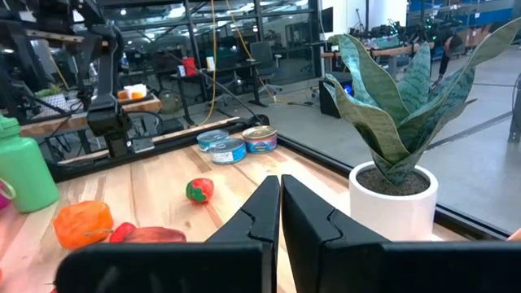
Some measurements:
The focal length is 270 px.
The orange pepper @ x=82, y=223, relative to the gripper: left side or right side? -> Left.
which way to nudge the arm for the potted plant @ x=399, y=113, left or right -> Right.
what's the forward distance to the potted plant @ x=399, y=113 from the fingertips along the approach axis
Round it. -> 16 centimetres.
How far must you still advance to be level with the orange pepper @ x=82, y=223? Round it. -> 21 centimetres.
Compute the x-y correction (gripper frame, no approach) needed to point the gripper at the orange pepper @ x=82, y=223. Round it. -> Left: 26 centimetres, then down: 18 centimetres.
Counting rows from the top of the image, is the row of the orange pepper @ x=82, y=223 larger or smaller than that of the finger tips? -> Larger.
